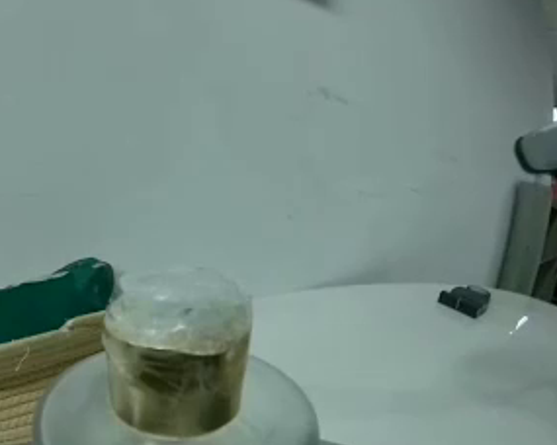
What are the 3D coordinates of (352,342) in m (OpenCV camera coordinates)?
(0.097, 0.142, 0.358)

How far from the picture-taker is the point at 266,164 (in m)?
0.442

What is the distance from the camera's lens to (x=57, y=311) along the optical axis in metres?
0.169

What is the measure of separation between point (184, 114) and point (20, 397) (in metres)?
0.354

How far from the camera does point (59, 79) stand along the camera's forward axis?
26.6cm

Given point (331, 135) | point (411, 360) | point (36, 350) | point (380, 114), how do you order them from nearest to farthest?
point (36, 350), point (411, 360), point (331, 135), point (380, 114)

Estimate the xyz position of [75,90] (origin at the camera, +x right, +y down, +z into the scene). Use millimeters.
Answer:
(-210, -163, 278)

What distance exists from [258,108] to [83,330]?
1.197 feet

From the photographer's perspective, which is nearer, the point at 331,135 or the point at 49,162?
the point at 49,162

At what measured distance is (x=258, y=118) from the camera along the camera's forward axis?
1.398 ft

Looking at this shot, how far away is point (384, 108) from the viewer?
582mm

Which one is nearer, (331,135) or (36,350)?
(36,350)

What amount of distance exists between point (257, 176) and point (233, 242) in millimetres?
100

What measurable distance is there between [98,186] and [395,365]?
397 millimetres

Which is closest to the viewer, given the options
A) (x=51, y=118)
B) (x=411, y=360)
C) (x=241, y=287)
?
(x=51, y=118)

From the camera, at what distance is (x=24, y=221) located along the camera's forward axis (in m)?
0.252

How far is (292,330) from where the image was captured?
368mm

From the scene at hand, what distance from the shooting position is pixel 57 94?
267 mm

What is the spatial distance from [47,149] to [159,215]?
0.156m

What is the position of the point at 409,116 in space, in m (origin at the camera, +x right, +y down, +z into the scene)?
(0.270, -0.219, 0.633)

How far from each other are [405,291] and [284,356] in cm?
35.6

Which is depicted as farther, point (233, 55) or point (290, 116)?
point (290, 116)

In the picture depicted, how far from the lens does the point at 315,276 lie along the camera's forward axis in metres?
0.535
